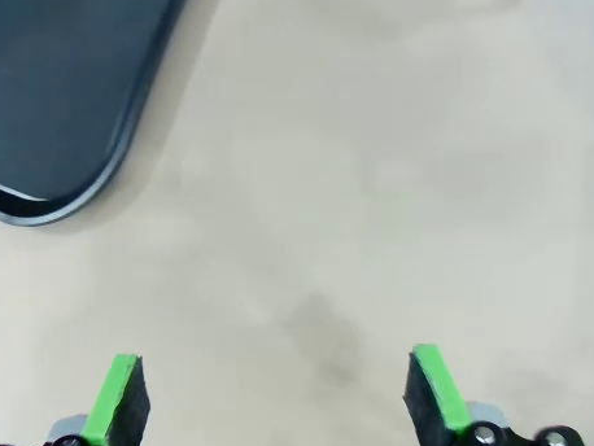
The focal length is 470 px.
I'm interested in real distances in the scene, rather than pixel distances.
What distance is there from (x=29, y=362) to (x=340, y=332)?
170mm

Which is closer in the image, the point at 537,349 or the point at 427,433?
the point at 427,433

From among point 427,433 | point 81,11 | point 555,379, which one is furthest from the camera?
point 81,11

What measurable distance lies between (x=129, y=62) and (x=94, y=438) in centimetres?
19.8

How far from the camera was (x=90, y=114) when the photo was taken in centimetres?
22.8

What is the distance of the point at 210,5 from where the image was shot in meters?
0.231

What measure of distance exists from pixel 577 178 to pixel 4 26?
344 millimetres

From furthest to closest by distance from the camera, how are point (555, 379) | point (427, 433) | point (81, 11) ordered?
1. point (81, 11)
2. point (555, 379)
3. point (427, 433)

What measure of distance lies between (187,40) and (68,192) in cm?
10.1

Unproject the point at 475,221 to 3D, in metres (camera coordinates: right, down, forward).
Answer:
(0.087, -0.001, 0.219)

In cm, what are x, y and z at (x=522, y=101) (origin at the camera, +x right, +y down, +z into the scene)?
(11.8, -6.3, 22.1)

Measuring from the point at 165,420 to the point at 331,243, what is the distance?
0.404 ft

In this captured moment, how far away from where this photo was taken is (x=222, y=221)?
0.224m

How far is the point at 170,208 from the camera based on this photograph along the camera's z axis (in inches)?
8.86

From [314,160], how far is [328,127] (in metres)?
0.018

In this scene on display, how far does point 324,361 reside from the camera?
0.712 ft

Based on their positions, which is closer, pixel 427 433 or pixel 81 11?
pixel 427 433

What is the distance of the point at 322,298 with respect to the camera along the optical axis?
0.719 feet

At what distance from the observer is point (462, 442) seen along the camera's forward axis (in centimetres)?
9.0

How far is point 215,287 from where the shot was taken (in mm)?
222

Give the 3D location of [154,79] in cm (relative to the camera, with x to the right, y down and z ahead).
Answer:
(-7.3, -7.5, 22.9)

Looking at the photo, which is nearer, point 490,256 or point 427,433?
point 427,433

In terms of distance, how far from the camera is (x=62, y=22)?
23.2 cm
